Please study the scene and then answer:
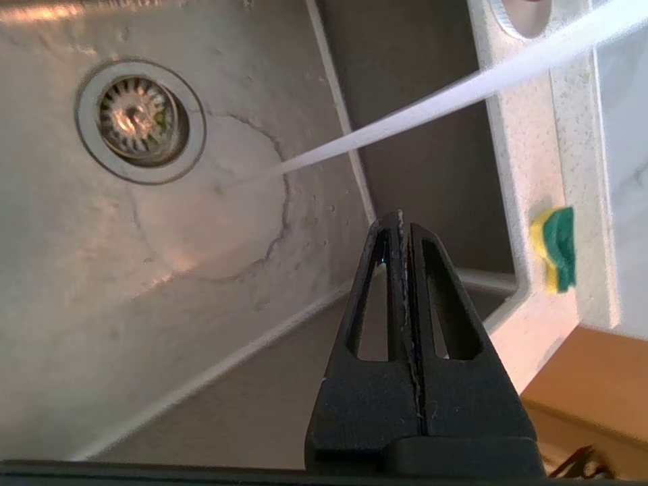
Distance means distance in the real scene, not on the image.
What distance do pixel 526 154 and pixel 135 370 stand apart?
445 mm

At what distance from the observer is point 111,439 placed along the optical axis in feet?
1.347

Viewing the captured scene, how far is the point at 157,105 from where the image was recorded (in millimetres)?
442

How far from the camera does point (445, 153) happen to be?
0.473 m

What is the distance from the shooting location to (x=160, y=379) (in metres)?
0.436

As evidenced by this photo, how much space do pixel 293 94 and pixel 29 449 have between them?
0.420 m

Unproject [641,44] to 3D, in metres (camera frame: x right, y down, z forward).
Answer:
(0.307, -0.193, 0.399)

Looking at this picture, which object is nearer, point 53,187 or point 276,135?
point 53,187

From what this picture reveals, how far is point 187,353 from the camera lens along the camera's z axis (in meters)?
0.452

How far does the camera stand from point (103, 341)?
401 mm

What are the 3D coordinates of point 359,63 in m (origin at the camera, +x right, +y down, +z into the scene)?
(0.042, -0.206, 0.503)

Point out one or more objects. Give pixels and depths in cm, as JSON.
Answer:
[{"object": "basin floor", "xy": [59, 270], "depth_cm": 37.6}, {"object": "sponge", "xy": [557, 248], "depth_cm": 46.8}]

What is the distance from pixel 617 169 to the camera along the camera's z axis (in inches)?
17.98

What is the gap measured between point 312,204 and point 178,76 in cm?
19.9

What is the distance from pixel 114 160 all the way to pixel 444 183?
0.335 m

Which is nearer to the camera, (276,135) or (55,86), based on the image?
(55,86)

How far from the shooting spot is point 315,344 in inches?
19.51
